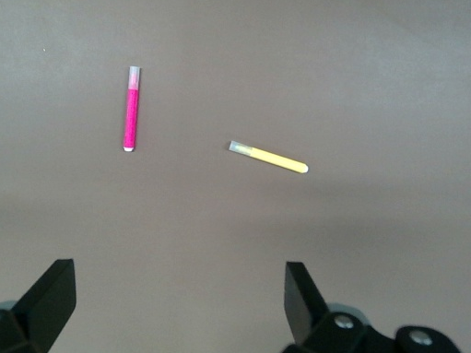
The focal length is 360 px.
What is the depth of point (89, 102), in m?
0.56
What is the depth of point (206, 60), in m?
0.56
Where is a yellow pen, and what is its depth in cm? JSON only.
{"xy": [268, 158], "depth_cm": 57.7}
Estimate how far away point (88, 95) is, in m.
0.56
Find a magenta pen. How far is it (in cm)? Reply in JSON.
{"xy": [132, 109], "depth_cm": 55.8}
